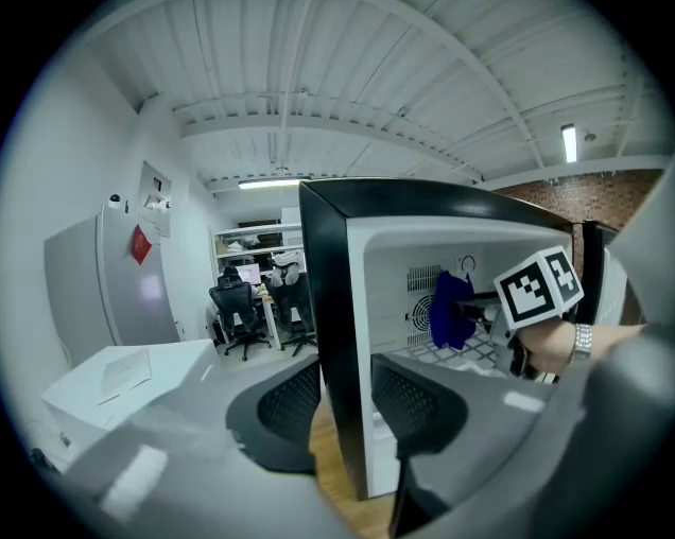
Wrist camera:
### Is the spot at [290, 342] or the spot at [295, 219] the nearer one?
Of the two, the spot at [290, 342] and the spot at [295, 219], the one nearest the camera is the spot at [290, 342].

### Check whether the distance from the camera to the spot at [349, 167] is below 20 ft. Write 1 for yes and 0 for no.
1

### Find out if the spot at [215, 265] is farther than 4 ft from the camera
Write 1 for yes and 0 for no.
1

### Quick sanity check: the spot at [400, 144] more than 10 ft out from the camera? Write 1 for yes and 0 for no.
0

### how far between the spot at [340, 161] and the spot at [349, 167]
Round it.
A straight line from the spot at [340, 161] to the spot at [349, 167] would be 1 ft long.

### Does the spot at [207, 309] lie beyond 2.9 ft of the camera? Write 1 for yes and 0 for no.
1

